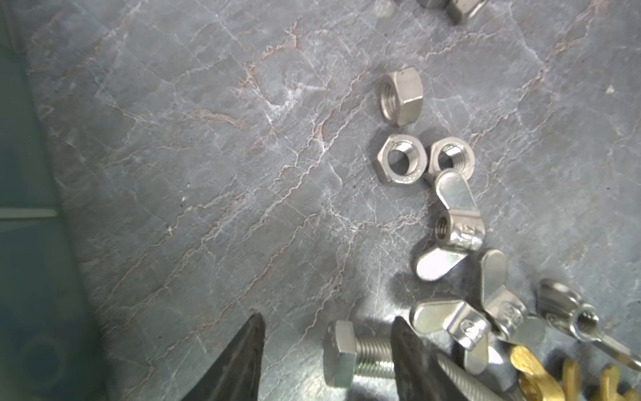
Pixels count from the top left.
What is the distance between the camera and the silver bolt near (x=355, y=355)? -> 99 mm
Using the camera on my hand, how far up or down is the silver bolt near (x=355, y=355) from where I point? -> 15 mm down
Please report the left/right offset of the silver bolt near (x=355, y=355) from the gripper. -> 13 mm right
